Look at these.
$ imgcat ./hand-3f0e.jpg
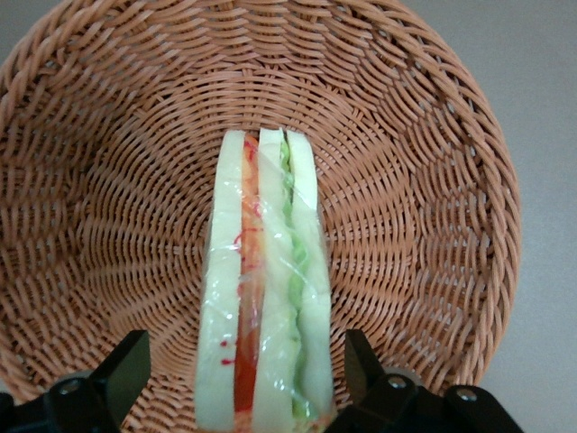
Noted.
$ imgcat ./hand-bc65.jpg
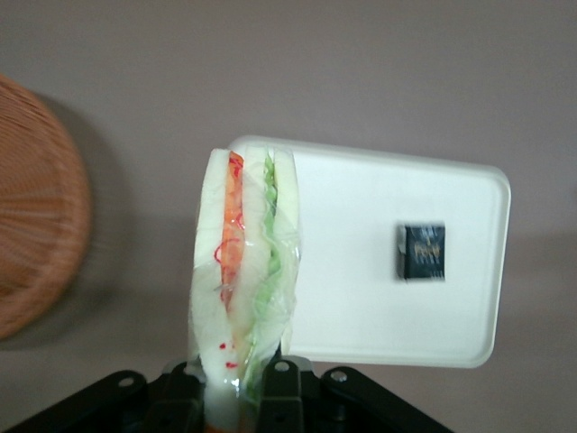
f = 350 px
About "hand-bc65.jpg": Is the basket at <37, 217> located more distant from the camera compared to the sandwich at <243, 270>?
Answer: Yep.
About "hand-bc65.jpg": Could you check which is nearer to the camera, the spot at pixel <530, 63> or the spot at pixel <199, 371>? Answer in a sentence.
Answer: The spot at pixel <199, 371> is nearer the lens.
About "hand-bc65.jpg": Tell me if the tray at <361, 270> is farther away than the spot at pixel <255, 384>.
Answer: Yep.
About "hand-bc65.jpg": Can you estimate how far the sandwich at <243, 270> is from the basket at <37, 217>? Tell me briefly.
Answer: 37cm
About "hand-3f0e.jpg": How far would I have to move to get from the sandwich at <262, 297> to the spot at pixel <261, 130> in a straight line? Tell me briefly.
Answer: Roughly 10cm in a straight line.
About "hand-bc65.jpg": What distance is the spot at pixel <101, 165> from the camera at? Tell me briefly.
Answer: Close to 41cm.
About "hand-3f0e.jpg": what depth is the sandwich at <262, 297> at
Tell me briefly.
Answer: Maybe 13cm.
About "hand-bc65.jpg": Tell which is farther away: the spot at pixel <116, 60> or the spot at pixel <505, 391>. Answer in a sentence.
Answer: That's the spot at pixel <505, 391>.
